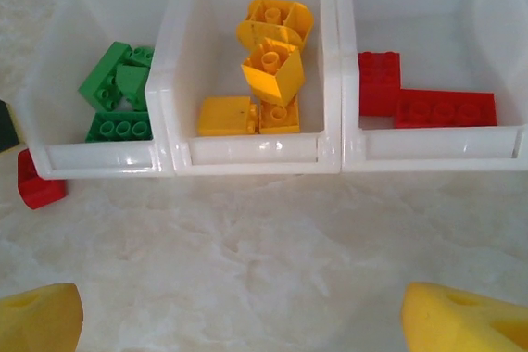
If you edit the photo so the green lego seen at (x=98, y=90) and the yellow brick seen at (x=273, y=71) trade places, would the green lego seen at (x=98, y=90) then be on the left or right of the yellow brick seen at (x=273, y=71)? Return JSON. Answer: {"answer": "right"}
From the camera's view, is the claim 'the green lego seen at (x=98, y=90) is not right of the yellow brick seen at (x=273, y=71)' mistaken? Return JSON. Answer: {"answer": "no"}
